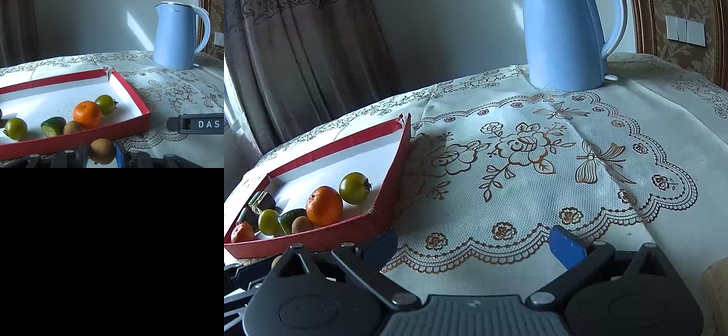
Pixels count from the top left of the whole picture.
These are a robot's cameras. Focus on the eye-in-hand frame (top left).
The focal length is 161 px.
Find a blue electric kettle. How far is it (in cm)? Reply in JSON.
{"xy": [178, 36], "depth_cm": 44.3}
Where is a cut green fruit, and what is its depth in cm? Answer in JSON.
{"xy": [52, 126], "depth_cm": 21.1}
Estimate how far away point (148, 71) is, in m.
0.450
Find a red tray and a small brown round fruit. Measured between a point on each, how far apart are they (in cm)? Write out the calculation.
Red tray: at (55, 142), depth ≈ 18.7 cm
Small brown round fruit: at (102, 151), depth ≈ 12.4 cm
Offset in the image plane ≈ 5.8 cm
Depth offset = 18.7 - 12.4 = 6.3 cm
Total distance = √(offset in the image plane² + depth offset²) = √(5.8² + 6.3²) = 8.6 cm
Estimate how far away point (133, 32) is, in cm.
100.5
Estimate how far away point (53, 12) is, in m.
1.037
